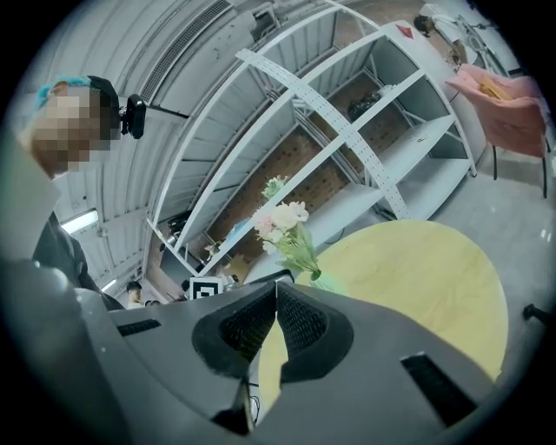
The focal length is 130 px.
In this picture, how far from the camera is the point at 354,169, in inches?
46.9 in
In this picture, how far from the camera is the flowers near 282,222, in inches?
8.7 in
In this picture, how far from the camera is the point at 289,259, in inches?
9.8 in
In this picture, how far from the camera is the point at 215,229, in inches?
73.1 in
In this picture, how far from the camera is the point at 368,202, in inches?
29.6 in
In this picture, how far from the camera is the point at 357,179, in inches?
47.6 in
